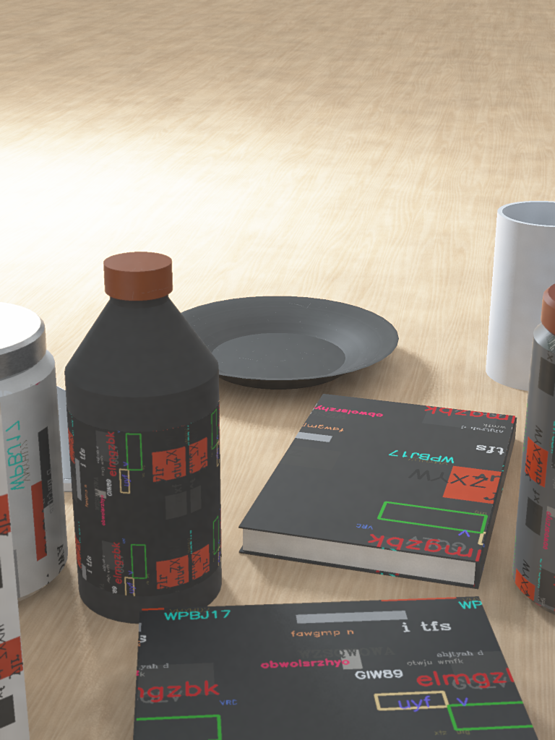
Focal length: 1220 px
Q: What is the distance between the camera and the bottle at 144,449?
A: 0.530 meters
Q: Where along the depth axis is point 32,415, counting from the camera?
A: 0.549 meters
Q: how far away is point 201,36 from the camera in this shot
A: 2.595 meters
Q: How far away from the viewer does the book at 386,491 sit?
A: 0.653 meters
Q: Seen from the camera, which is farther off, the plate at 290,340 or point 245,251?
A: point 245,251
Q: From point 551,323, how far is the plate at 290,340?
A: 0.382 meters
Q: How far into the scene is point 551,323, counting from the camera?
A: 0.530 meters
